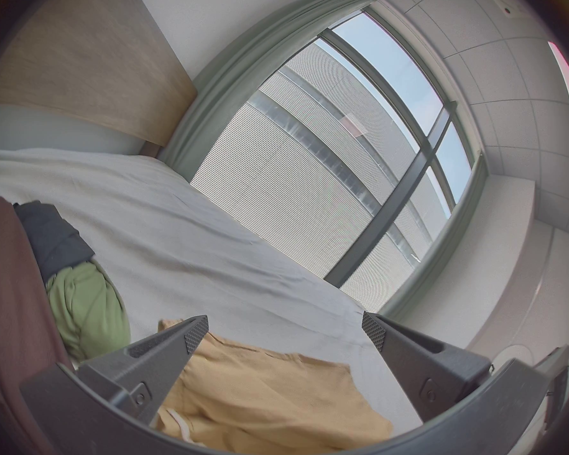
depth from camera for the spot at column 299, row 129
I need it in cm.
Answer: 108.0 cm
How far into the scene is the spot at column 328, row 159, counting from the camera in cm?
Answer: 117.4 cm
From the camera's viewpoint, is the spot at column 316, row 223 closer in than the spot at column 283, row 143? Reply YES or NO.
Answer: NO
Along the viewing direction, how far away is the spot at column 193, row 345 in cm?
Answer: 6.9 cm
